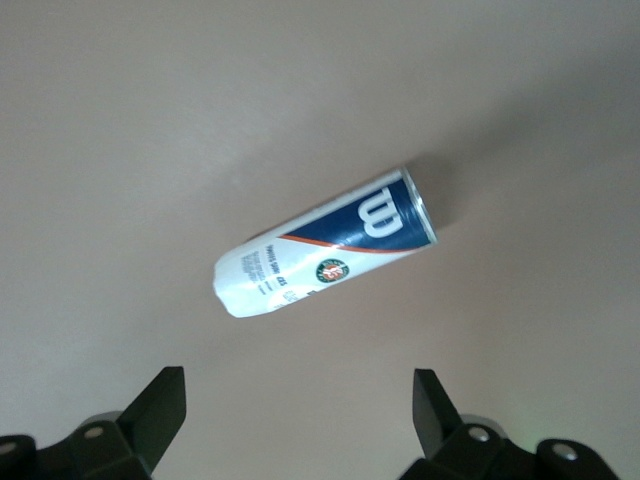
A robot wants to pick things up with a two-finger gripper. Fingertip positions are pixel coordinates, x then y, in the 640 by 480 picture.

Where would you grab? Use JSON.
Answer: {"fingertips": [[295, 208], [339, 285]]}

